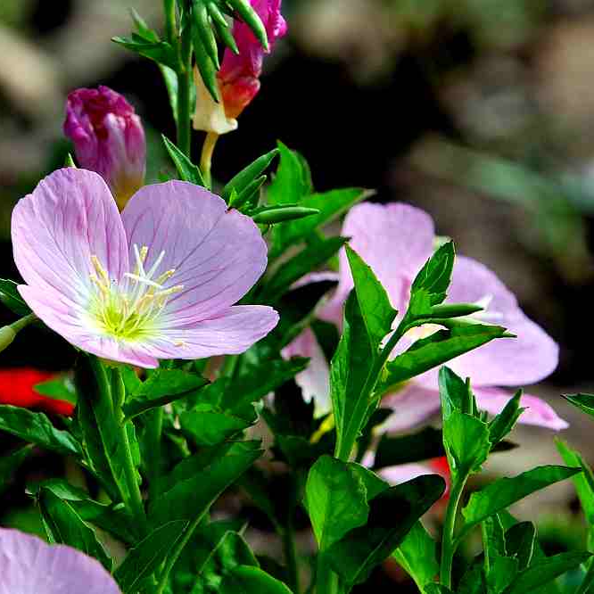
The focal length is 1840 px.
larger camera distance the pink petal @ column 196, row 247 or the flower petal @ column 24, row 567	The pink petal.
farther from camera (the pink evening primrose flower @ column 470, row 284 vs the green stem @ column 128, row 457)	The pink evening primrose flower.
